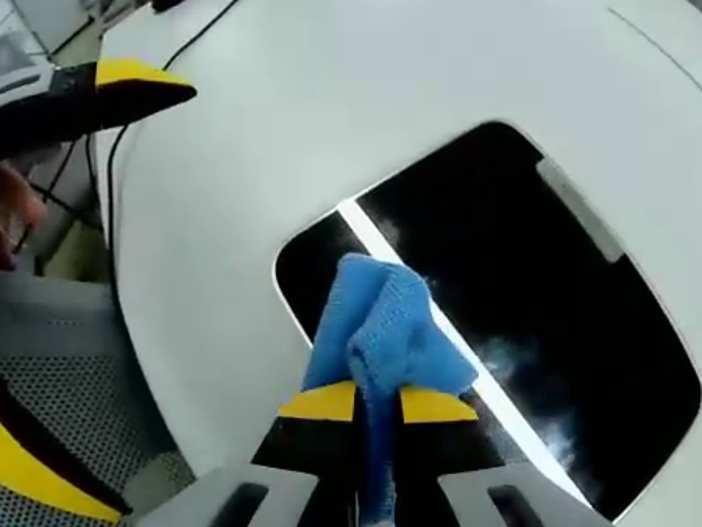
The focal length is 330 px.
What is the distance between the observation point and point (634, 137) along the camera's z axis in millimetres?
161

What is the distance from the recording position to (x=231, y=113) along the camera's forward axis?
0.653ft

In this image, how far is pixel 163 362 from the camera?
0.152 meters

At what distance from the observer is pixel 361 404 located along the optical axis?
3.94 inches

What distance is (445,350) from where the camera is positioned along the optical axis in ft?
0.373

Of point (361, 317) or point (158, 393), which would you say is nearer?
point (361, 317)

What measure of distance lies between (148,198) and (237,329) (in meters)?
0.113

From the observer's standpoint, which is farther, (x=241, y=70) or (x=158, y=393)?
(x=241, y=70)

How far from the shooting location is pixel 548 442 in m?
0.115

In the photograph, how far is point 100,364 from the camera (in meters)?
0.144

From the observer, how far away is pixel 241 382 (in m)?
0.145

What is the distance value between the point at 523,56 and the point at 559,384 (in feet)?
0.752

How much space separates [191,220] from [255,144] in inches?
2.38

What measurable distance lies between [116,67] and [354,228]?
135mm

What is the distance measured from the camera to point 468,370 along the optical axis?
12.0cm

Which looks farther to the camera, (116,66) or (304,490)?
(116,66)

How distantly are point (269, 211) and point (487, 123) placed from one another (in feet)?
0.443

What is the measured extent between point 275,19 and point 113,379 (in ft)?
1.028

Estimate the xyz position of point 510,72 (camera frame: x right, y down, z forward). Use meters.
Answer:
(0.114, -0.135, 0.186)

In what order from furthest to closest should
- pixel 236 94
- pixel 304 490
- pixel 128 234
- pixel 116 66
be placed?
pixel 236 94, pixel 128 234, pixel 116 66, pixel 304 490

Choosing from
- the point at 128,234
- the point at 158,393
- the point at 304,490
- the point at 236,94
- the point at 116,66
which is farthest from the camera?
the point at 236,94

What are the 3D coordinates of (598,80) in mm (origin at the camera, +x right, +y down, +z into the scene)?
(202, -145, 180)

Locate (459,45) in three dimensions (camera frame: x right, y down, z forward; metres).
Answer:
(0.082, -0.163, 0.199)
